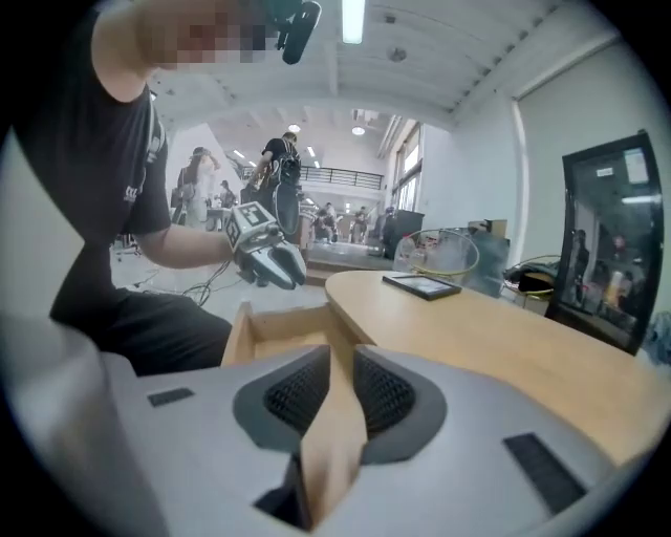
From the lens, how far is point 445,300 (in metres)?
0.33

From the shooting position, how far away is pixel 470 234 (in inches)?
41.00

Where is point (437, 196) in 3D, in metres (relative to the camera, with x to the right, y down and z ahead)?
(1.728, -1.282, 2.449)

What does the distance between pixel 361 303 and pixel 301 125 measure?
27.167 feet

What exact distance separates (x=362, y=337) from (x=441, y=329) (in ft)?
0.40

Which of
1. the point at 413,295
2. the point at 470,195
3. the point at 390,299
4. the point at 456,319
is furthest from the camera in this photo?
the point at 470,195

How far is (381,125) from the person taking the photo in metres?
5.05

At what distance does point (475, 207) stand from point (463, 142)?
44.36 inches

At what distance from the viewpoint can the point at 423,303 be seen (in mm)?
295

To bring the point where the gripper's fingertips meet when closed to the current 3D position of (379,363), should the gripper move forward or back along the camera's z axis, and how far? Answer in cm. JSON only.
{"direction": "back", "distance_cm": 2.8}

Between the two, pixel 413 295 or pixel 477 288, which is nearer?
pixel 413 295

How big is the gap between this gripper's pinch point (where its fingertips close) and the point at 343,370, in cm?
18.4

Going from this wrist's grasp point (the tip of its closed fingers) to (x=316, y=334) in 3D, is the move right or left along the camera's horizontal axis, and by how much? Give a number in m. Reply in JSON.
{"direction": "left", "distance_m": 0.050}

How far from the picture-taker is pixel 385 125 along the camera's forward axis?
5.00m

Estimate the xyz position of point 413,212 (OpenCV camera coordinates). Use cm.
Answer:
(119.2, -92.0, 241.2)

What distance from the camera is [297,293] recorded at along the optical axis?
1492 mm

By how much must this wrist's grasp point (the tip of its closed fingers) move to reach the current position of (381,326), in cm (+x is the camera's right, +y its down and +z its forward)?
(5.8, 2.4, 9.0)

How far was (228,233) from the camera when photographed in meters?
0.27

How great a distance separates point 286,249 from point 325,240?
406.4cm

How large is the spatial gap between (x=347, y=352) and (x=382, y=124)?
778.2 centimetres

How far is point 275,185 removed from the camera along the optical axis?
122.2 cm

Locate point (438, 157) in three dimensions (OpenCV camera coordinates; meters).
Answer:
(1.838, -2.086, 2.354)

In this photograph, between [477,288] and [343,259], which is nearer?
[477,288]

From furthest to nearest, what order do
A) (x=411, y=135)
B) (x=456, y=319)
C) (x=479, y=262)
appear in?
(x=411, y=135) > (x=479, y=262) > (x=456, y=319)

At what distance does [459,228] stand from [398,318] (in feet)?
4.72

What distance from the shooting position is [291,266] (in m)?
0.32

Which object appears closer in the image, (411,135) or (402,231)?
(402,231)
